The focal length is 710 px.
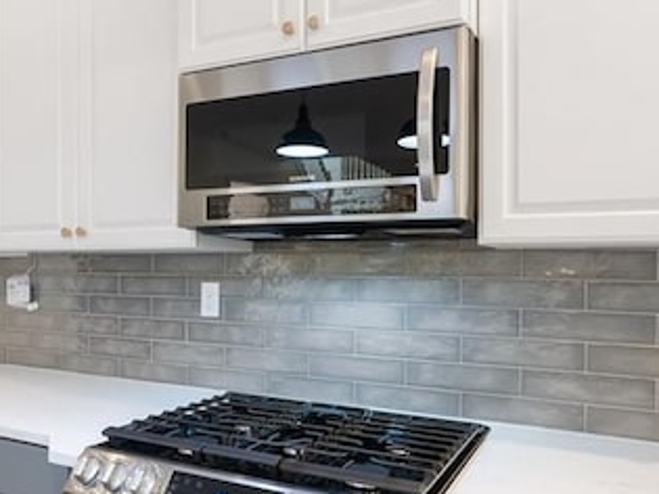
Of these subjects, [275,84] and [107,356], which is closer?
[275,84]

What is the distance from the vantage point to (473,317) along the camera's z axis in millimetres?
1906

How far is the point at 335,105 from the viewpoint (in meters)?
1.64

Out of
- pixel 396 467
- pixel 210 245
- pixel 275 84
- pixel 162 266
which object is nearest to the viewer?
pixel 396 467

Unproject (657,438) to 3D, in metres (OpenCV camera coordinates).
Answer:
(0.77, 0.45, 1.71)

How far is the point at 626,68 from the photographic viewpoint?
4.64ft

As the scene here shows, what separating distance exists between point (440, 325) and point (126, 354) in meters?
1.18

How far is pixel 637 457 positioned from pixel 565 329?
336 millimetres

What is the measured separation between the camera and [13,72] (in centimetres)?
235

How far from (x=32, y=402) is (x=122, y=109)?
0.93m

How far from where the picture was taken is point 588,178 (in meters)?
1.45

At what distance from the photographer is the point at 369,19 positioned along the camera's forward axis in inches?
63.8

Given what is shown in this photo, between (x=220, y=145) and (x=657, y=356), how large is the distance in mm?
1174

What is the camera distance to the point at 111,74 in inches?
83.4

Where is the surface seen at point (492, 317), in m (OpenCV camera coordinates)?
(0.43, 0.18, 1.89)

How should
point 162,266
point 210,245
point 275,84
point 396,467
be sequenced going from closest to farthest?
point 396,467
point 275,84
point 210,245
point 162,266

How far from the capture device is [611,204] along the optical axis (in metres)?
1.43

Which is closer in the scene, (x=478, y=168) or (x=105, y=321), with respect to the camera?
(x=478, y=168)

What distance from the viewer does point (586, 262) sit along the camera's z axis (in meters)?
1.79

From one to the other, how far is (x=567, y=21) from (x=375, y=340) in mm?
980

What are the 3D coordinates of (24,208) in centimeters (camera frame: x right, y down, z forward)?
(-102, -13, 233)

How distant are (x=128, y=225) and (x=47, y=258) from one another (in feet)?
2.60
